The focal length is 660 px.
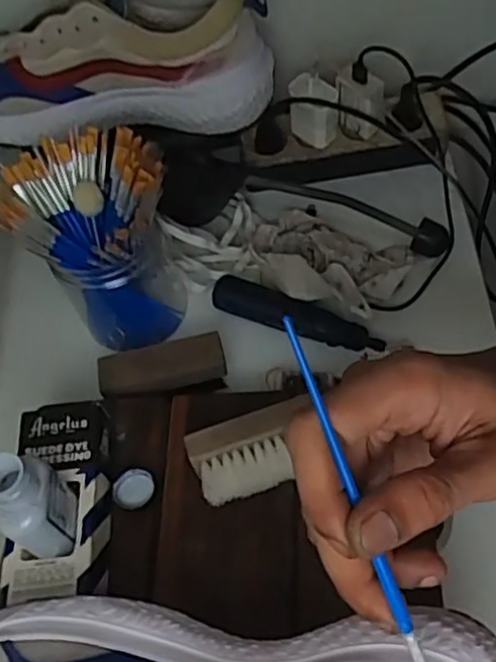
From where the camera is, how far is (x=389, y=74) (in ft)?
1.97

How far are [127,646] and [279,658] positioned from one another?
0.07 metres

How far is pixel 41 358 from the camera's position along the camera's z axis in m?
0.62

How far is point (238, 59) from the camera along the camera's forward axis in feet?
1.88

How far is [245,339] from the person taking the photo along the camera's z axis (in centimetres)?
57.2

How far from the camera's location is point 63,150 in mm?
527

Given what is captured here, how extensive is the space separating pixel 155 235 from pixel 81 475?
0.21 meters

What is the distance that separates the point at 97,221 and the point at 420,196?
30.9cm

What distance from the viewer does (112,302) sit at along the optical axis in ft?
1.82

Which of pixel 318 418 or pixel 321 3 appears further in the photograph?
pixel 321 3

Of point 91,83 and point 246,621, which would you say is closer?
point 246,621

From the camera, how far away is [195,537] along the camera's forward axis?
0.42m

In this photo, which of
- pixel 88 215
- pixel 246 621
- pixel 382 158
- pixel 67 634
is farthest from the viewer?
pixel 382 158

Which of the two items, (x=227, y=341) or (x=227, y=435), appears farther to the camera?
(x=227, y=341)

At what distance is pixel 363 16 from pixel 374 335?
35.7 cm

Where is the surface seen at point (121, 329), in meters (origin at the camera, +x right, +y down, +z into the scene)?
(-0.104, 0.002, 0.570)

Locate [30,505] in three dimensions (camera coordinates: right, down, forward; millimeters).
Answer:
(-118, 97, 367)

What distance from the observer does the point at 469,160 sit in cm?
67.8

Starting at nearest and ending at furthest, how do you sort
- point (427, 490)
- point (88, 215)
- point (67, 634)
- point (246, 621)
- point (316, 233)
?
point (427, 490) < point (67, 634) < point (246, 621) < point (88, 215) < point (316, 233)

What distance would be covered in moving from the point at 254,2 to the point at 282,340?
27.3 centimetres

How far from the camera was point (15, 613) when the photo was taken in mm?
331

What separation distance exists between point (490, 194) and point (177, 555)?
19.30 inches

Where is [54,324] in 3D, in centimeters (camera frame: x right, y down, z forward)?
(-17.6, -0.2, 63.6)
